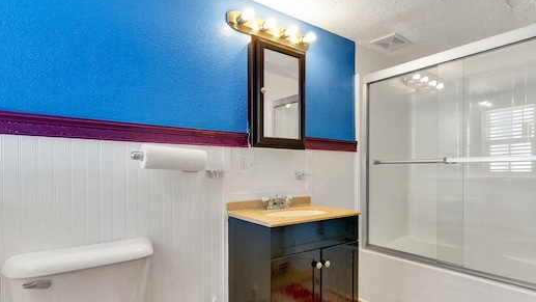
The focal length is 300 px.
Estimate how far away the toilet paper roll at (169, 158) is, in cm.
146.2
